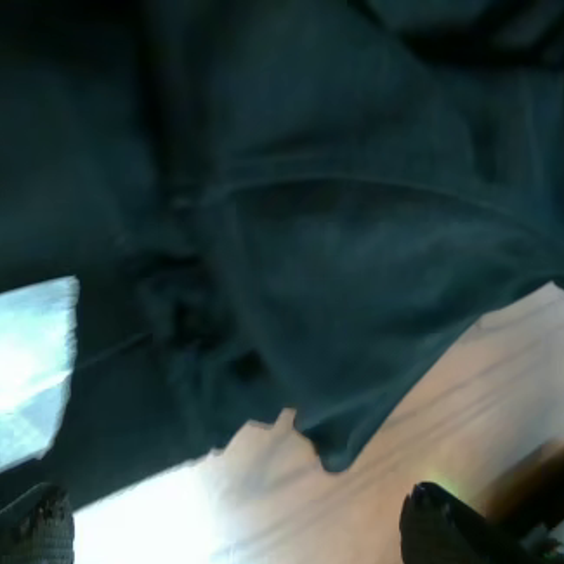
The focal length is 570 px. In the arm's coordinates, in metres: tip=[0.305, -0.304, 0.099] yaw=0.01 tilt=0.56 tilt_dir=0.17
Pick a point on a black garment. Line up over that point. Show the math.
Black garment: pixel (308, 174)
Going straight down, the gripper lands at: (87, 340)
Error right in the image ≈ 0.064 m
Error up in the image ≈ 0.044 m
Image right, in the arm's axes = (cos(yaw), sin(yaw)) = (cos(0.01), sin(0.01)) = (1.000, 0.010)
Image up, in the arm's axes = (-sin(yaw), cos(yaw)) = (-0.010, 1.000)
Move = error right × image right + error up × image up = 0.064 × (1.000, 0.010) + 0.044 × (-0.010, 1.000) = (0.064, 0.045) m
Goal = tip + move = (0.305, -0.304) + (0.064, 0.045) = (0.369, -0.259) m
Distance to move = √(0.064² + 0.045²) = 0.078 m
Lined up already (within 0.02 m)? 0.078 ≥ 0.02, so no
